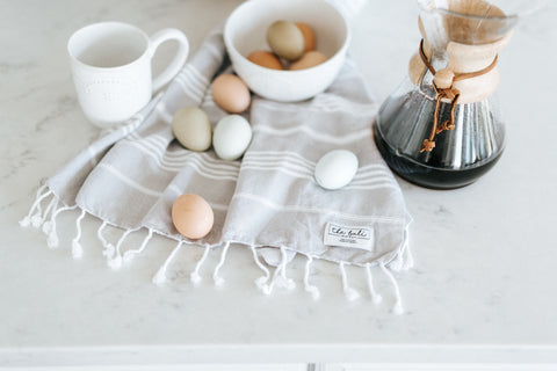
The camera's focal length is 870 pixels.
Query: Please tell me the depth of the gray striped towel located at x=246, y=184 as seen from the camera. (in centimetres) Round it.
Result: Around 96cm
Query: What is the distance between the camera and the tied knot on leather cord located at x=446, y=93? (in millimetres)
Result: Around 898mm
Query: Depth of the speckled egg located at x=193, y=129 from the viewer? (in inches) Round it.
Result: Around 40in
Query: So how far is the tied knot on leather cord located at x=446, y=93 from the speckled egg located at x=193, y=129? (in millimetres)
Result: Around 298mm
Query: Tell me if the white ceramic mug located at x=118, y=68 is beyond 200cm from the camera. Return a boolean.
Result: False
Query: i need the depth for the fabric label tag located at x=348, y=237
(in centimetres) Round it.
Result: Around 93cm
